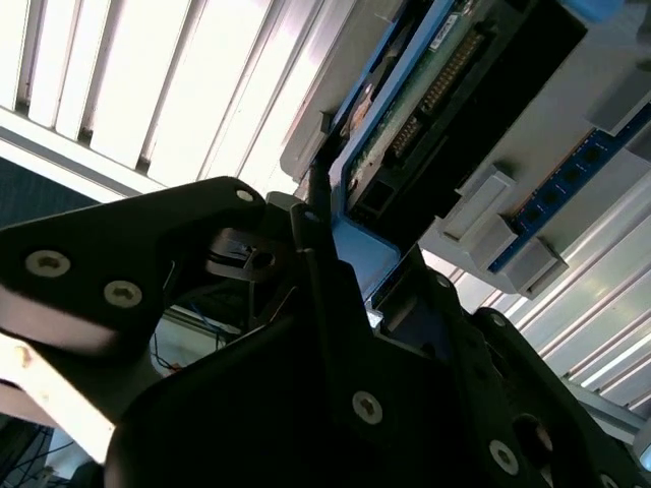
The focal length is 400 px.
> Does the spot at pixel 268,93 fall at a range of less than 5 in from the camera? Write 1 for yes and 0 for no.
0
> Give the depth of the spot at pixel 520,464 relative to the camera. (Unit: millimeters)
Maybe 66 mm.
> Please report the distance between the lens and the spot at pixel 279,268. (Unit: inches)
About 4.3 in from the camera.
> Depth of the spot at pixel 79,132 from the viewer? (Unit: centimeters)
Its depth is about 26.3 cm.
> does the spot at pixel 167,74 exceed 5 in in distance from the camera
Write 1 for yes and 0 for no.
1
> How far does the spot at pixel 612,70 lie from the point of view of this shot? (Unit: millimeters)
Roughly 223 mm.
